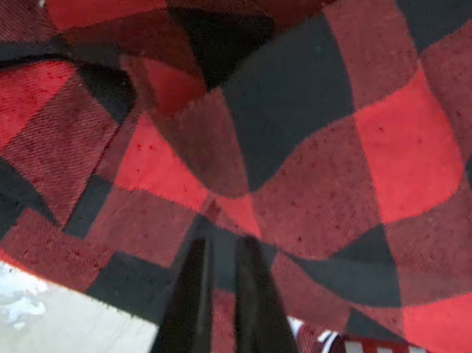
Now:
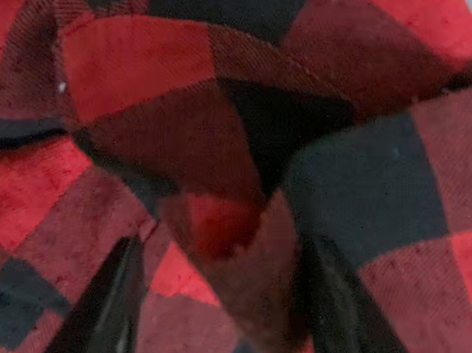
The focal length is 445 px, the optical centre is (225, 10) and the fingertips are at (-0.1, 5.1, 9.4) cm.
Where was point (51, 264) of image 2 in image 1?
[30, 167]
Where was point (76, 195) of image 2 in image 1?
[51, 111]
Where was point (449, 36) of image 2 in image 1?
out of view
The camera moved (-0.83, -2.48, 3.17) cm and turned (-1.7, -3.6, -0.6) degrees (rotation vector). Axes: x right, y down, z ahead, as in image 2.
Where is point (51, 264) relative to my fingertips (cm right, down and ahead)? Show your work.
Same point in image 1: (30, 167)
Lens distortion: small
Corrected for the turn = (30, 167) rotated by (1.7, 3.6, 0.6) degrees = (63, 147)
Shift in y = 147 − 264 = -117 px
Pixels from centre = 147 − 10 = 137 px
Depth = (focal length × move down − pixels from centre × move ahead) ÷ shift = (445 × (-2.48) − 137 × 3.17) ÷ (-117) = (-1103.6 − 434.29) ÷ (-117) = -1537.89 ÷ (-117) = 13.1 cm
Right of the camera ≈ -5.1 cm
Down from the camera ≈ 7.0 cm
From the fingertips = (right, down, depth) − fingertips = (-5.1, 7.0, 13.1) − (-0.1, 5.1, 9.4) = (-5.0, 1.9, 3.7) cm
Would closing now pinch that exact spot? no
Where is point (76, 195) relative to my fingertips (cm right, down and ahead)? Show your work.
Same point in image 1: (51, 111)
Lens distortion: small
Corrected for the turn = (51, 111) rotated by (1.7, 3.6, 0.6) degrees = (83, 94)
Shift in y = 94 − 195 = -101 px
Pixels from centre = 94 − 10 = 84 px
Depth = (focal length × move down − pixels from centre × move ahead) ÷ shift = (445 × (-2.48) − 84 × 3.17) ÷ (-101) = (-1103.6 − 266.28) ÷ (-101) = -1369.88 ÷ (-101) = 13.6 cm
Right of the camera ≈ -4.5 cm
Down from the camera ≈ 5.3 cm
From the fingertips = (right, down, depth) − fingertips = (-4.5, 5.3, 13.6) − (-0.1, 5.1, 9.4) = (-4.4, 0.2, 4.2) cm
Would closing now pinch that exact spot? no
